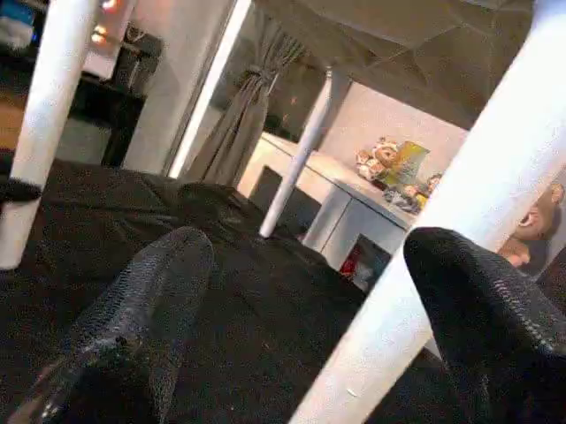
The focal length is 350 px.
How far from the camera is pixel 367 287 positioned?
0.789 m

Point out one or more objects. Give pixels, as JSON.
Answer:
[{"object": "stuffed toy", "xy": [539, 230]}]

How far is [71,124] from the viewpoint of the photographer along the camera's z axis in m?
1.487
